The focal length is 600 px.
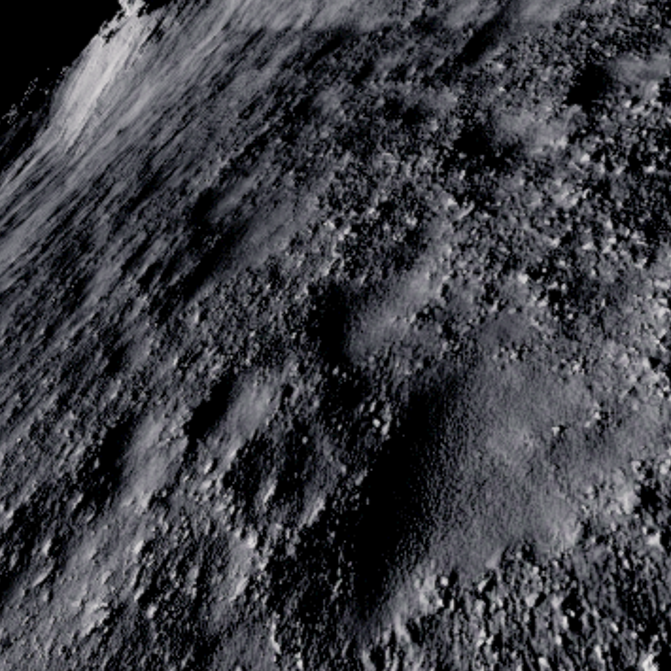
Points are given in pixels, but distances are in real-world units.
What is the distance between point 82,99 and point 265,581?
90.3 ft

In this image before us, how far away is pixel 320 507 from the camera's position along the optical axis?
346 centimetres

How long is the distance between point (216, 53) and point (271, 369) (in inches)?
510

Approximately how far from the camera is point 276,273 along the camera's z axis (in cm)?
570

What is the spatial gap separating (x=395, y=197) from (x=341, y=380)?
2146 millimetres

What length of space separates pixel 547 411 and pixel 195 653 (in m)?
2.19

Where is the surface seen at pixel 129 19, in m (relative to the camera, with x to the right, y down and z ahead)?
(-9.71, -14.91, 27.28)

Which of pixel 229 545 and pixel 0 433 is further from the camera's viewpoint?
pixel 0 433

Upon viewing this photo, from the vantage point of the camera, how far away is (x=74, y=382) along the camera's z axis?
6406 millimetres

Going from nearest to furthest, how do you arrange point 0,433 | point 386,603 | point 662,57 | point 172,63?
point 386,603, point 662,57, point 0,433, point 172,63

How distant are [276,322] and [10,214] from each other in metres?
15.2

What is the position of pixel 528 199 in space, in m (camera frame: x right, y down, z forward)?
(1.41, -1.01, 4.38)

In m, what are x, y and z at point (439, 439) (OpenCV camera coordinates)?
(0.56, 0.55, 3.34)

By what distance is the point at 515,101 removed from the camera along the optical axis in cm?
554

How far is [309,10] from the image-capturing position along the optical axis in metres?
12.5

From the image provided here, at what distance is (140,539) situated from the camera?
13.5 ft

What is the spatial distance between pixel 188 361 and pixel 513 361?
10.1 feet

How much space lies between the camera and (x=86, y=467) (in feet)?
16.8

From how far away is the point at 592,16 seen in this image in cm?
590

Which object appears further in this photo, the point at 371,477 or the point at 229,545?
the point at 229,545

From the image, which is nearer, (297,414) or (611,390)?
(611,390)

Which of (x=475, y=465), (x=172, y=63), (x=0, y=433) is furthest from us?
(x=172, y=63)

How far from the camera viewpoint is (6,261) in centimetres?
1217
